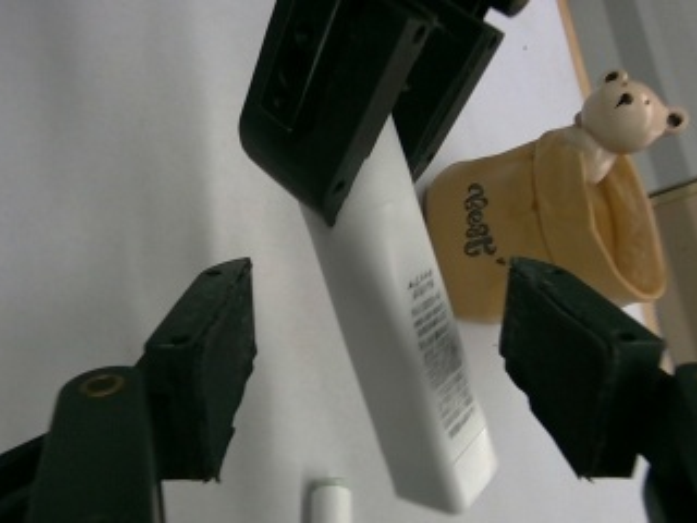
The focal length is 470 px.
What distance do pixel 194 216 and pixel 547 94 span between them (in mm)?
338

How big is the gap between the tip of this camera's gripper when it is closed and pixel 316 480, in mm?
81

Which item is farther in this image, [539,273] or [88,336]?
[88,336]

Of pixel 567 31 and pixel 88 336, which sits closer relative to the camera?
pixel 88 336

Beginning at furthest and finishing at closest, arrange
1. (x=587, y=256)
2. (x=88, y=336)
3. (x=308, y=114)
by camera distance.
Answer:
(x=587, y=256) > (x=88, y=336) > (x=308, y=114)

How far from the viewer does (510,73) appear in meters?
0.350

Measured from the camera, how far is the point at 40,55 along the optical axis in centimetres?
13.6

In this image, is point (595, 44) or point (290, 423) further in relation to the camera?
point (595, 44)

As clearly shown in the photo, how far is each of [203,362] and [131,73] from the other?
0.126 metres

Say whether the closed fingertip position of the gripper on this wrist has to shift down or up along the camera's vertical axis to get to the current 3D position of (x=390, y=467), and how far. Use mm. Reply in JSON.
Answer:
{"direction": "down", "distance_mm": 38}

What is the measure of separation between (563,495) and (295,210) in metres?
0.206

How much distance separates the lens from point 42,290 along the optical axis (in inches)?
4.73

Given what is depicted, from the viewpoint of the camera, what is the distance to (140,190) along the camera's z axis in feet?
0.474

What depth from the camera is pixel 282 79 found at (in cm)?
7.8

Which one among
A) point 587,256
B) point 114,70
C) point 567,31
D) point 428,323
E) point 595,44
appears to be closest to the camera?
point 428,323

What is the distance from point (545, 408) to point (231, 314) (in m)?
0.057

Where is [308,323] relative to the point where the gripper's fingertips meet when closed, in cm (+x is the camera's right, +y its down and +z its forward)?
(-2.1, 1.4, 6.0)

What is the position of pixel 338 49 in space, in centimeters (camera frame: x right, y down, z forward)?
(-0.2, -3.3, 7.3)

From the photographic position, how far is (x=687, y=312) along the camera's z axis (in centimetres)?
125.3

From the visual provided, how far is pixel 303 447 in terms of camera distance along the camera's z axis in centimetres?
15.8

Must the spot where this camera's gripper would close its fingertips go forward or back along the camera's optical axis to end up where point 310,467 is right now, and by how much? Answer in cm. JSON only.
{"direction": "forward", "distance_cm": 4.5}

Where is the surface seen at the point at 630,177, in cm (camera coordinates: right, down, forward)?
(12.7, -3.8, 21.4)

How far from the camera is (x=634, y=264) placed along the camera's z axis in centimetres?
20.6

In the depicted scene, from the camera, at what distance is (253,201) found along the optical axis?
0.171 meters

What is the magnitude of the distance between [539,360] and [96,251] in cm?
11.7

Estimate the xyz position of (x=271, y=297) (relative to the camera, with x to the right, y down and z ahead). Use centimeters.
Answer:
(-2.7, 1.3, 16.5)

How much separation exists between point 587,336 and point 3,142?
0.145 m
